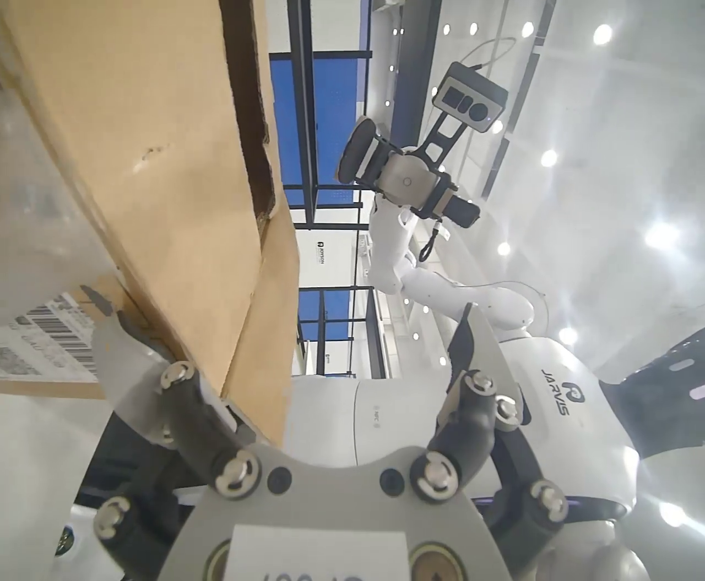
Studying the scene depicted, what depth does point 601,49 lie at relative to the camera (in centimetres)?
260.8

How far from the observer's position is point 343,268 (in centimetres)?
382.3

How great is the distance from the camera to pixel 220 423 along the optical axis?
0.222 ft

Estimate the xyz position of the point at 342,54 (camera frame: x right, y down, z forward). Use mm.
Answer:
(53, -2159, 2261)

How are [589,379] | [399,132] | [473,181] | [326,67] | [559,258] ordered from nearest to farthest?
1. [589,379]
2. [399,132]
3. [326,67]
4. [559,258]
5. [473,181]

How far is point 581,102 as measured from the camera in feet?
9.846

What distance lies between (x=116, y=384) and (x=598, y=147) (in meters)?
4.835

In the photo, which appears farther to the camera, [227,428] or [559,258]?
[559,258]

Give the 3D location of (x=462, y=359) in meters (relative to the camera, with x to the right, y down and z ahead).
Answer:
(0.049, 0.025, 0.102)

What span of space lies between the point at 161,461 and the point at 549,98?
515.0 cm

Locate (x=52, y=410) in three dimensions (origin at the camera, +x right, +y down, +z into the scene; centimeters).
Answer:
(-24.3, 9.8, 20.5)

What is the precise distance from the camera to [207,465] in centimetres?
6.0

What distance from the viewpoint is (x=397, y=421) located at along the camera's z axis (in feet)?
1.500

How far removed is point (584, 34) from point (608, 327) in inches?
148.59

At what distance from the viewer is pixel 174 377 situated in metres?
0.073

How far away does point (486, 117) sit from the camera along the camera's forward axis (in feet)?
0.833

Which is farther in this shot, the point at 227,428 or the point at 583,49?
the point at 583,49

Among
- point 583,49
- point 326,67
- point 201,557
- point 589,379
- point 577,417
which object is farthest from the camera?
point 583,49

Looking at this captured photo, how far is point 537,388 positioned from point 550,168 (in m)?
4.702

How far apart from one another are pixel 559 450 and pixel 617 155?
14.539 ft

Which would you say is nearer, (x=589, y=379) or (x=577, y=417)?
(x=577, y=417)

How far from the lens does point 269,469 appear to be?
0.192 feet

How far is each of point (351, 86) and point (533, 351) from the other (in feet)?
9.503
